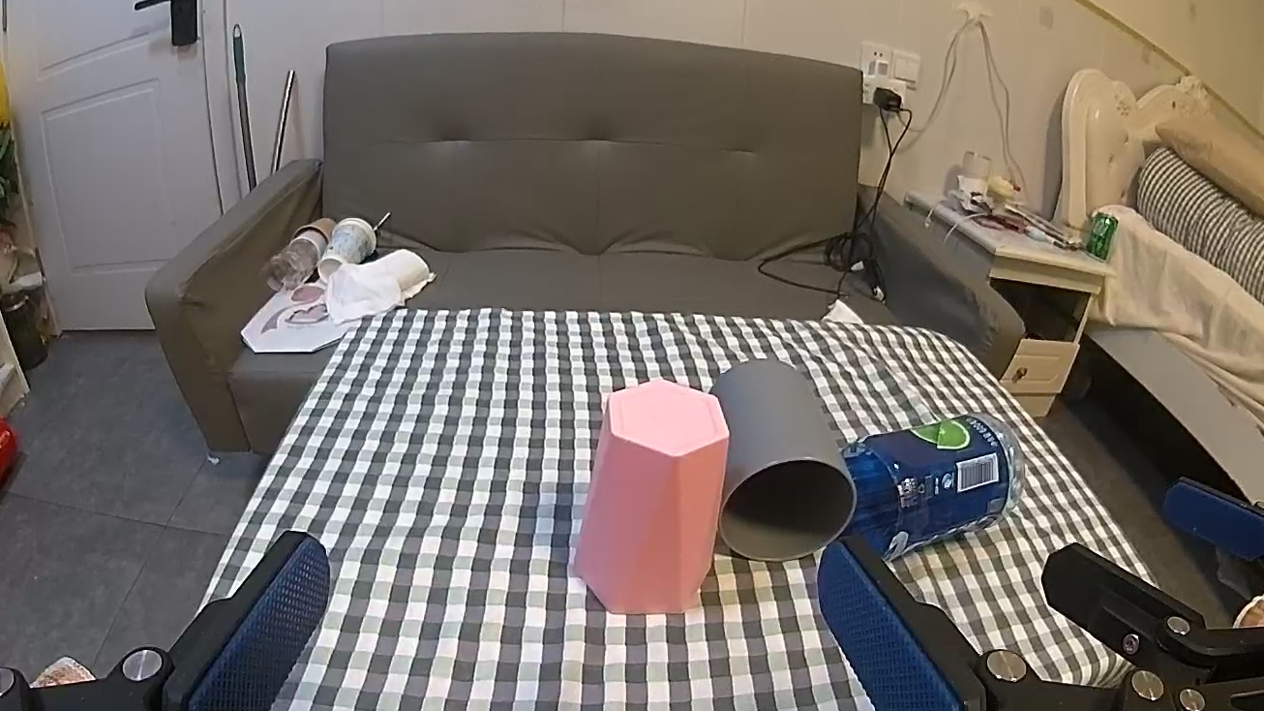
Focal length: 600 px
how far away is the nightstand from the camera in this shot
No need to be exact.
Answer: approximately 40 inches
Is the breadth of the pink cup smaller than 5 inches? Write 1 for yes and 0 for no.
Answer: 1
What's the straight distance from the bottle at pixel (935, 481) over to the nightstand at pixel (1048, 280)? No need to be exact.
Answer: approximately 47 inches
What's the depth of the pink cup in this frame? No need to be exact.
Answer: approximately 10 inches
